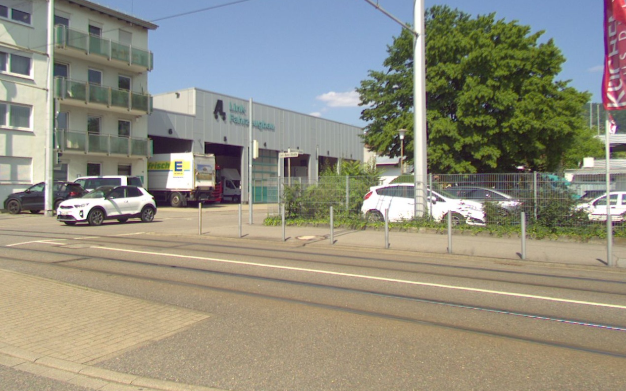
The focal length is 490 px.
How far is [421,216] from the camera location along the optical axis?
14498 millimetres

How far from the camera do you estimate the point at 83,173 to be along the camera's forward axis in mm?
27286

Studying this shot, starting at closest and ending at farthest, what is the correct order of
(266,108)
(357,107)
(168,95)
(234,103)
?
(357,107) → (168,95) → (234,103) → (266,108)

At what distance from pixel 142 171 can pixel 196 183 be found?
3652 millimetres

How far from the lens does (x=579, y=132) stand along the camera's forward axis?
28424 millimetres

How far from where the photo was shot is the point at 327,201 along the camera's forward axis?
17.2 metres

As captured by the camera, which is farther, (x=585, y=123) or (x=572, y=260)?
(x=585, y=123)

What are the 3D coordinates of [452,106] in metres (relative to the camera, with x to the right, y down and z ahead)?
(8.31, -5.29, 31.14)

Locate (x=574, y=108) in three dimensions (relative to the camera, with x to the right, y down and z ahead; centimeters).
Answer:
(1383, -455, 2848)

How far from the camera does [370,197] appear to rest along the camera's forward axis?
16.6 metres

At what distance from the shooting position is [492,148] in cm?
2823

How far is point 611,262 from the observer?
9673 mm

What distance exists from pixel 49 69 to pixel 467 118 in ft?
75.1

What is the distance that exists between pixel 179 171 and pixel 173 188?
1206 millimetres

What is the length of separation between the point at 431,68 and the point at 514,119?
639 cm

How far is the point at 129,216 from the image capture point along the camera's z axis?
1877 centimetres

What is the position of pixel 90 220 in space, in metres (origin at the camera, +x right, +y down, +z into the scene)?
(-8.15, 0.92, 17.26)

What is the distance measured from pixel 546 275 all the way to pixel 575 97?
23.9 metres

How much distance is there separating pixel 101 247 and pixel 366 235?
7056 millimetres

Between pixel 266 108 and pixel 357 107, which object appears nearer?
pixel 357 107

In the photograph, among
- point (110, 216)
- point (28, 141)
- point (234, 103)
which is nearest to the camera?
point (110, 216)

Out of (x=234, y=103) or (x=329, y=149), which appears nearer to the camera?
(x=234, y=103)

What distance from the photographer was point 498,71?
88.9 ft
